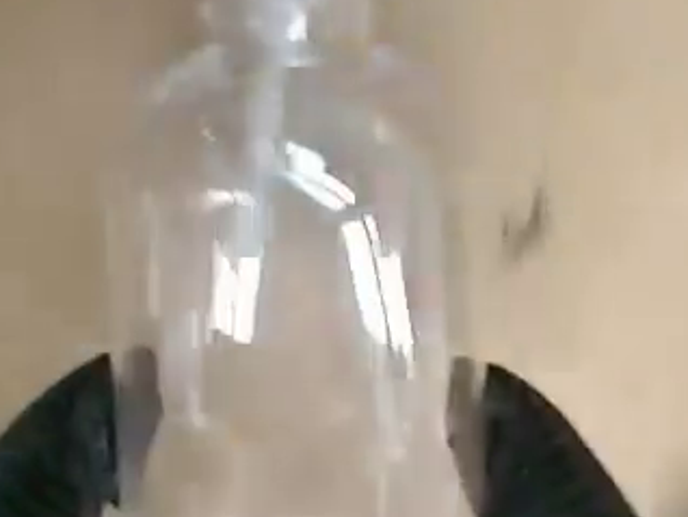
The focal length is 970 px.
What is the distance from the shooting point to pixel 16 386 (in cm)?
13.4

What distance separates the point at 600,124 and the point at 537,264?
2.1cm

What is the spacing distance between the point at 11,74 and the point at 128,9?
17mm

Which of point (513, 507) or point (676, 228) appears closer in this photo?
point (513, 507)

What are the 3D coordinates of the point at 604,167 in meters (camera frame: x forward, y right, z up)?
(0.132, 0.035, 0.012)

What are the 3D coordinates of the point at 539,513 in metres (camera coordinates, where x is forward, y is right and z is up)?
(0.100, 0.020, -0.026)

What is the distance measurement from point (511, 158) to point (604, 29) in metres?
0.021

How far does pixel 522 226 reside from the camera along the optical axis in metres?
0.134

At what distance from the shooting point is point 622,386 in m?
0.141

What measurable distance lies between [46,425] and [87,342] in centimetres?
2.3

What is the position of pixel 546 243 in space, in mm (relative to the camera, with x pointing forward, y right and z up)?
(134, 28, 2)

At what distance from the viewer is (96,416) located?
0.113 m

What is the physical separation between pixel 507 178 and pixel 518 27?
2.0cm

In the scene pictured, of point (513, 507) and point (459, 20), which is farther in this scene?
point (459, 20)

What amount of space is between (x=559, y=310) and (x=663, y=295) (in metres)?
0.015

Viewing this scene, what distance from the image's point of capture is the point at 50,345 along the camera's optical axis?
5.23 inches

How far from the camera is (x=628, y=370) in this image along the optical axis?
5.52 inches

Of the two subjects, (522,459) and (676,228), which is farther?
(676,228)

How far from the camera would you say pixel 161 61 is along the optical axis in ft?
0.410

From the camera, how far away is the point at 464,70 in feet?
0.419

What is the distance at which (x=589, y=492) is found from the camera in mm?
101
